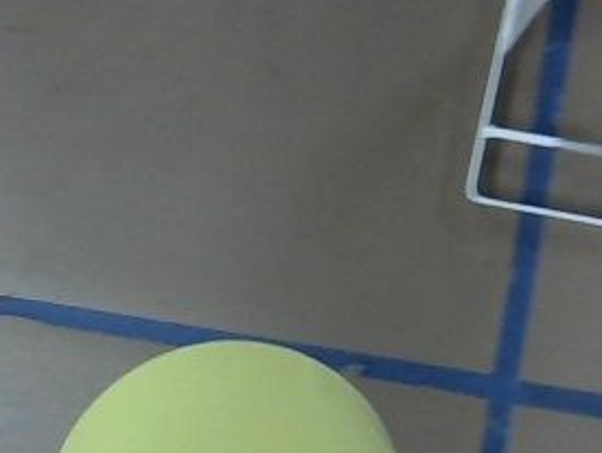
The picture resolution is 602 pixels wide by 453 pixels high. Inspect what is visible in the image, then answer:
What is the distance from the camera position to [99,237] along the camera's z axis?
0.431m

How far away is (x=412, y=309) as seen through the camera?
16.46 inches

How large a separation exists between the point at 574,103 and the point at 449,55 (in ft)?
0.168

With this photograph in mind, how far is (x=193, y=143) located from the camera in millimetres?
426

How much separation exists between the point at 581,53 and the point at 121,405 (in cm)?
29.1

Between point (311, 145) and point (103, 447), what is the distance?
270 mm

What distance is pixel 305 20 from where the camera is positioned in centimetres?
41.9

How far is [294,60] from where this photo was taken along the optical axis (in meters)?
0.420

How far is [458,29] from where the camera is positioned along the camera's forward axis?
1.354 ft

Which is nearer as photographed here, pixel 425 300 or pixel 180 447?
pixel 180 447

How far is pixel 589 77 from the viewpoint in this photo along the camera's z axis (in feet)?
1.337

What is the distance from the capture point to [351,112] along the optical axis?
0.418 meters

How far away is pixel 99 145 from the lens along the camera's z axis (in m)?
0.430

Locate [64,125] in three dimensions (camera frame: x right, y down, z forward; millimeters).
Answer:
(-101, -43, 431)

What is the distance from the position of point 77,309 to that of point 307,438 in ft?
0.969

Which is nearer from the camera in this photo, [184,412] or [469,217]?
[184,412]

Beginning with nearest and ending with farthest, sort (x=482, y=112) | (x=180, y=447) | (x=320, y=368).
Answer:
(x=180, y=447), (x=320, y=368), (x=482, y=112)

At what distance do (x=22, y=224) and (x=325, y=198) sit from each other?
132 mm

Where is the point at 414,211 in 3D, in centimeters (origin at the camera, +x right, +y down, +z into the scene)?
(4.5, -0.6, 41.7)

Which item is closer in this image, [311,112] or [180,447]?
[180,447]

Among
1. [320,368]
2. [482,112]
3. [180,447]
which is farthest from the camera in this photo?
[482,112]

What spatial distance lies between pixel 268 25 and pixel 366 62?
0.043 m

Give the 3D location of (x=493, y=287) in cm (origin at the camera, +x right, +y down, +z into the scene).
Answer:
(7.7, 2.5, 41.4)
